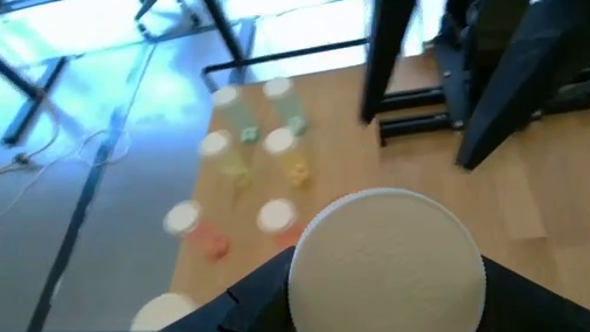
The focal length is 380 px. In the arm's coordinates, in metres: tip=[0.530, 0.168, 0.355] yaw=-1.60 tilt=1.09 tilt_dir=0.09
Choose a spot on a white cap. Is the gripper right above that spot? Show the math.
White cap: at (382, 294)
Where the gripper would land: (386, 267)
Offset right in the picture: about -0.001 m
Offset up in the picture: about -0.013 m
Picture right, in the arm's axes = (cos(yaw), sin(yaw)) = (cos(-1.60), sin(-1.60)) = (-0.029, -1.000)
Picture up, in the arm's axes = (-sin(yaw), cos(yaw)) = (1.000, -0.029)
Move = offset right * picture right + offset up * picture up = -0.001 * (-0.029, -1.000) + (-0.013) * (1.000, -0.029) = (-0.013, 0.001) m
New position = tip + move = (0.530, 0.168) + (-0.013, 0.001) = (0.517, 0.169) m
Length of the move = sqrt((-0.013)^2 + 0.001^2) = 0.013 m
Lined up (within 0.02 m)? 0.013 < 0.02, so yes
